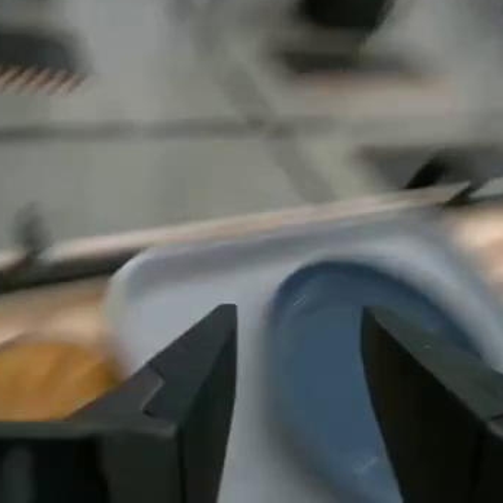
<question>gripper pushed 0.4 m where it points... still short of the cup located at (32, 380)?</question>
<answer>nope</answer>
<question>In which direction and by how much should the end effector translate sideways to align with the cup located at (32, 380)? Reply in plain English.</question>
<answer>Just about 0.179 m to the left.</answer>
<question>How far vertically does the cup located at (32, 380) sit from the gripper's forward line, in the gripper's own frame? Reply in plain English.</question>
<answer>0.154 m down in the tool frame.</answer>
